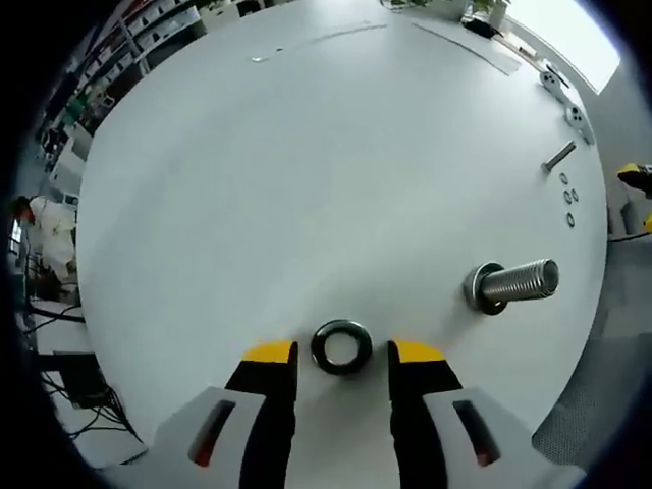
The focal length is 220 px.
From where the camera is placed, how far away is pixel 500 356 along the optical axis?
0.12 metres

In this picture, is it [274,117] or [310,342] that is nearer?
[310,342]

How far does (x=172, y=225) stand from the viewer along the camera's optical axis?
14.8cm

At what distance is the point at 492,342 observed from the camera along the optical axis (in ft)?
0.39

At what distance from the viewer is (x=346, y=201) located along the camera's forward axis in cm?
14.8

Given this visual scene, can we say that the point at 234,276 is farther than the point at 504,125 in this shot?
No

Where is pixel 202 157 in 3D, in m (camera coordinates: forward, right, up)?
(0.166, -0.134, 0.088)

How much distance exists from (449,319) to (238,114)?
0.27 m

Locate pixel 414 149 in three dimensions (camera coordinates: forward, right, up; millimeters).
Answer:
(159, 62, 82)

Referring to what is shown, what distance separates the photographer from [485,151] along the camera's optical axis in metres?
0.16

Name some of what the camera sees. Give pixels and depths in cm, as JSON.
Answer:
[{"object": "worktop", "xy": [306, 173], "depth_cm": 15.5}, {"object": "washer", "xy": [341, 346], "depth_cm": 12.4}]

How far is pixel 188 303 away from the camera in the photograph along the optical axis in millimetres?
132

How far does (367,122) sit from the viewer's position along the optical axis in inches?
6.60

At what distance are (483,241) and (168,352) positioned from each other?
27.0 cm

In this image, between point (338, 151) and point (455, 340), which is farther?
point (338, 151)

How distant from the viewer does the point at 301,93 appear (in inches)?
7.18

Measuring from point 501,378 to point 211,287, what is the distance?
0.772 feet
